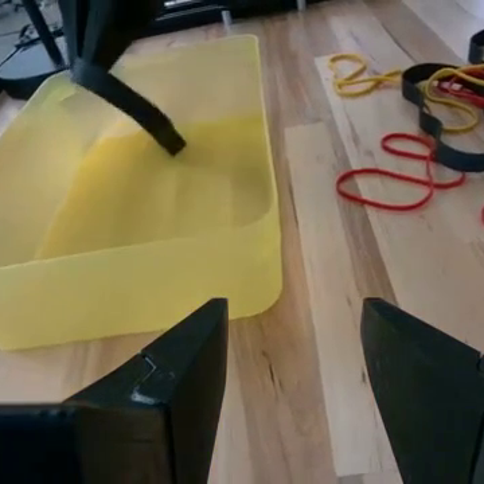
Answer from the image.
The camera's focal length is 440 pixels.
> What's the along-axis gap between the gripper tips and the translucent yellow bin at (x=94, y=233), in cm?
approximately 19.7 centimetres
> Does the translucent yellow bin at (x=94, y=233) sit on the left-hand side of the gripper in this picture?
yes
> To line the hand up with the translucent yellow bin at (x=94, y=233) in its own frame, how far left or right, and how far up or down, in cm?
left by 13.1 centimetres and down by 4.1 centimetres
